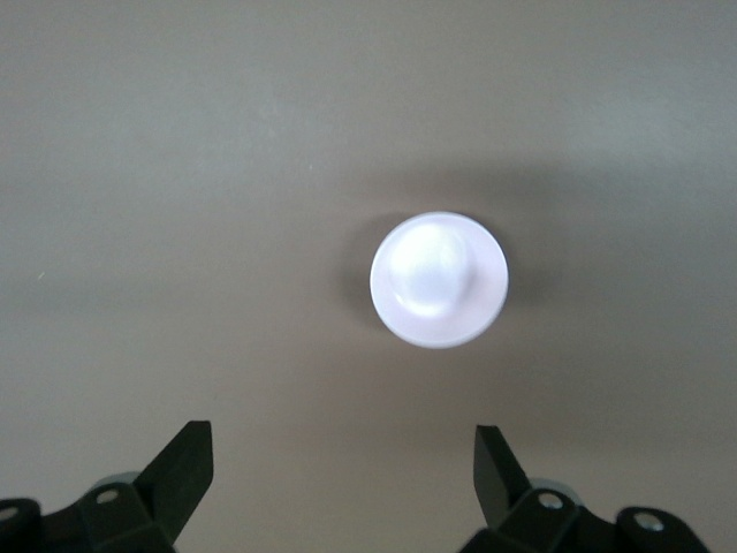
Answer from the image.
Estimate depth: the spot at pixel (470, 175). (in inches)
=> 15.9 in
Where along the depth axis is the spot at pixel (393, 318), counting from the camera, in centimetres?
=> 41.3 cm
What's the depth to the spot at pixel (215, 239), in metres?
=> 0.418 m
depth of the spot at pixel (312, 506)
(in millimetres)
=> 489 mm
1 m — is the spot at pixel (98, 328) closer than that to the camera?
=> yes
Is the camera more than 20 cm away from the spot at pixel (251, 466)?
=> yes
